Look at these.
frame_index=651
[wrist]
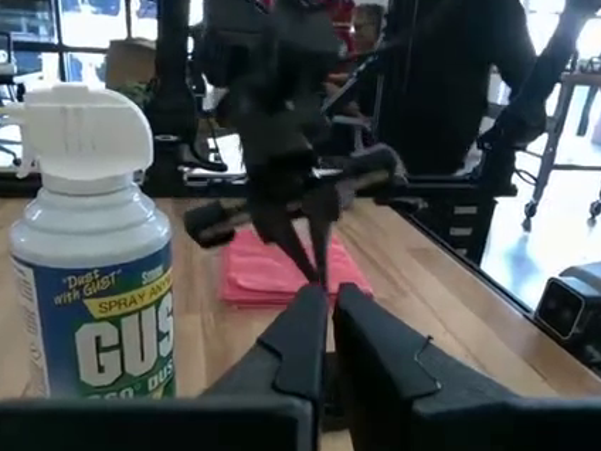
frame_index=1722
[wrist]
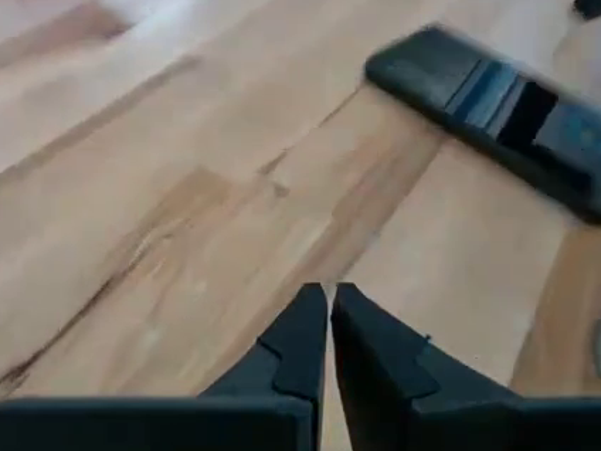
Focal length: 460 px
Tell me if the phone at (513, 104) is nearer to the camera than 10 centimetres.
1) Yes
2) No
2)
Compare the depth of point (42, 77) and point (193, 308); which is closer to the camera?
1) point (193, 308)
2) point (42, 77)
1)
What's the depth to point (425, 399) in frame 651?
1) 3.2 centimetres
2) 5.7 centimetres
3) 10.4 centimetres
2)
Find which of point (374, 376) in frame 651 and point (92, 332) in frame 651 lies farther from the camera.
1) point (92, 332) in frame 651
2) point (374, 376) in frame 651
1)
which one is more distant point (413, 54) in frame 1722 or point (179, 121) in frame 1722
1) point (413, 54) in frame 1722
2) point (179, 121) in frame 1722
1)
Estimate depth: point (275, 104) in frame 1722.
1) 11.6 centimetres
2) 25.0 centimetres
2)
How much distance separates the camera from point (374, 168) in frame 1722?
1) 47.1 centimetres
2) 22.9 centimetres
2)
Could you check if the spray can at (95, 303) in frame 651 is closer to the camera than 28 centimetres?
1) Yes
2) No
1)
